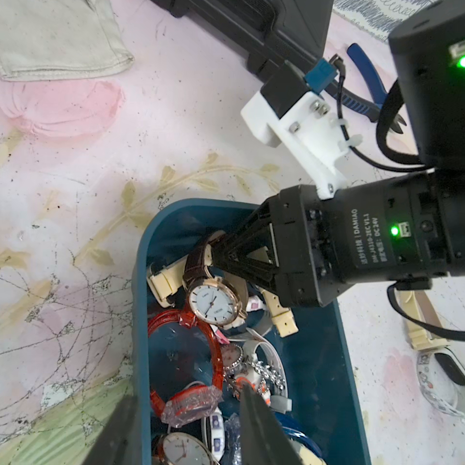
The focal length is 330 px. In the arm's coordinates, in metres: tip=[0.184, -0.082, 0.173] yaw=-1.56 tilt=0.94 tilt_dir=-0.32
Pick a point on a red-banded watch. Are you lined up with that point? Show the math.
Red-banded watch: at (185, 407)
Going straight down, the gripper lands at: (98, 392)
Gap right in the image ≈ 0.049 m
Gap up in the image ≈ -0.008 m
Image right, in the arm's axes = (cos(yaw), sin(yaw)) = (cos(-1.56), sin(-1.56)) = (0.011, -1.000)
Image up, in the arm's axes = (-sin(yaw), cos(yaw)) = (1.000, 0.011)
Move = gap right · image right + gap up · image up = 0.049 · (0.011, -1.000) + (-0.008) · (1.000, 0.011) = (-0.007, -0.049) m
Goal = tip + move = (0.184, -0.082) + (-0.007, -0.049) = (0.177, -0.131) m
Distance to move = √((-0.007)² + (-0.049)²) = 0.049 m
Lined up (within 0.02 m)? 0.049 ≥ 0.02, so no
